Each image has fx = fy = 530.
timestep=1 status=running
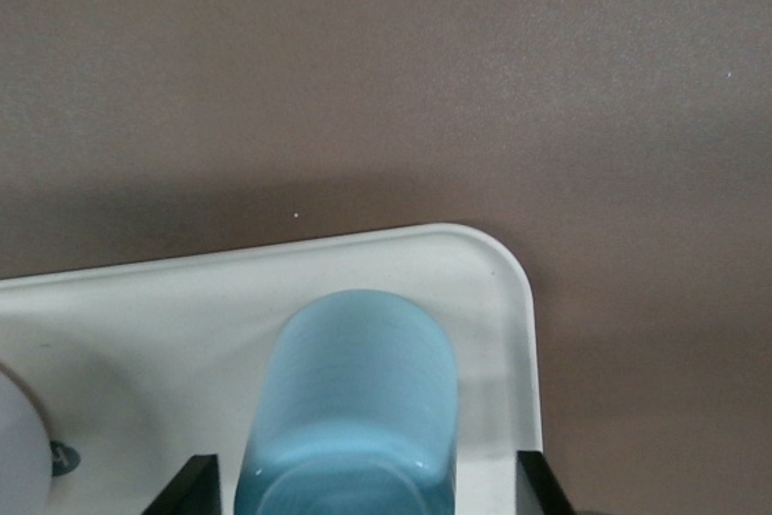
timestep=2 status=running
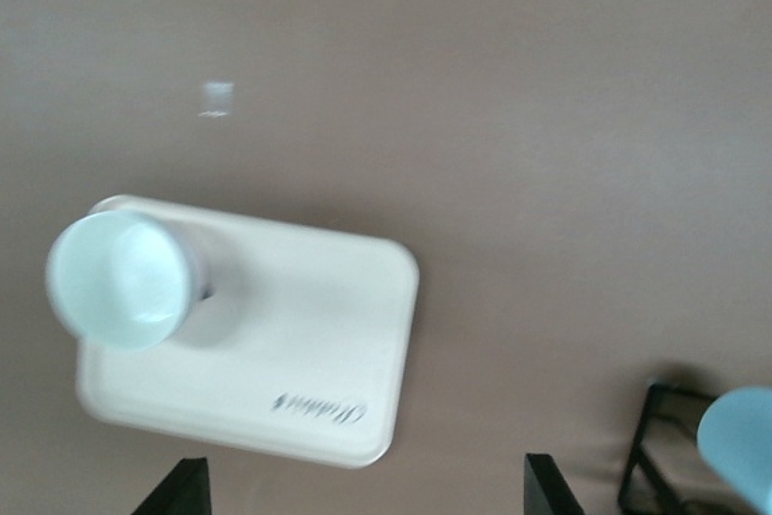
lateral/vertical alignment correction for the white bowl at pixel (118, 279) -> 0.25 m to the left; 0.02 m up
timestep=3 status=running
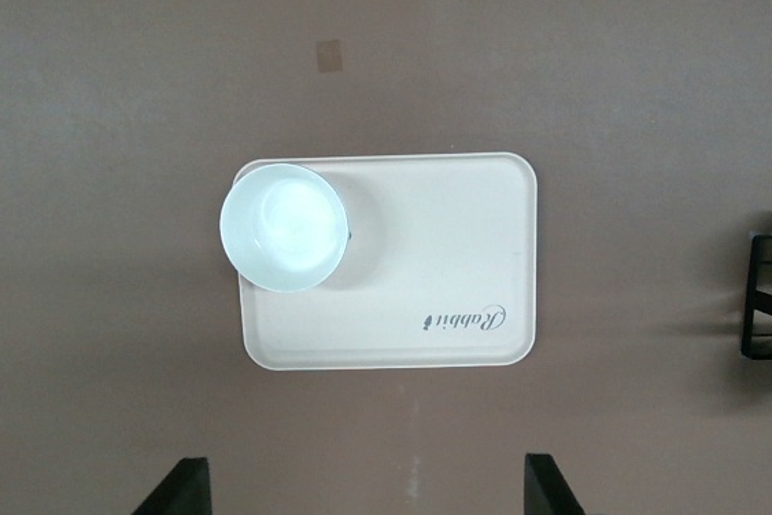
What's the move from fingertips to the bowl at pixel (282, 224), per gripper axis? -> 0.11 m to the left; 0.07 m up; 0.37 m forward
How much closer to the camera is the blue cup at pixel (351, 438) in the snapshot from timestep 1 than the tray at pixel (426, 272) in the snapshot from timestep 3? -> 0.43 m
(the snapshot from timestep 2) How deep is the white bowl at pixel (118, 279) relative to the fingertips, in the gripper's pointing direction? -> approx. 0.32 m
